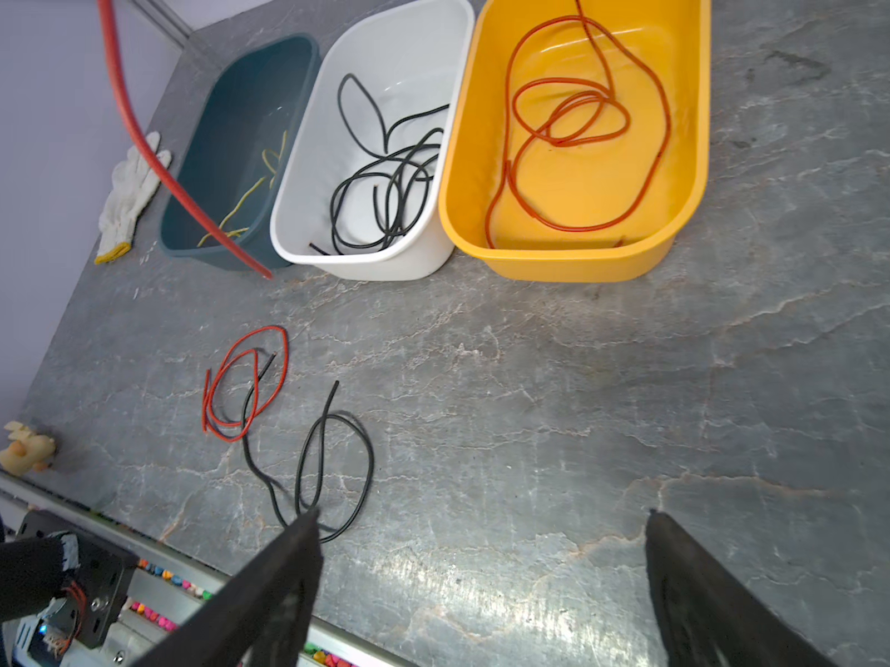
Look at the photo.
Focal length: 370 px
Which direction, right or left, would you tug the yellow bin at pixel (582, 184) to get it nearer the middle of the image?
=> Left.
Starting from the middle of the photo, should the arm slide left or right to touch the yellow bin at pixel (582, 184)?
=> Right.
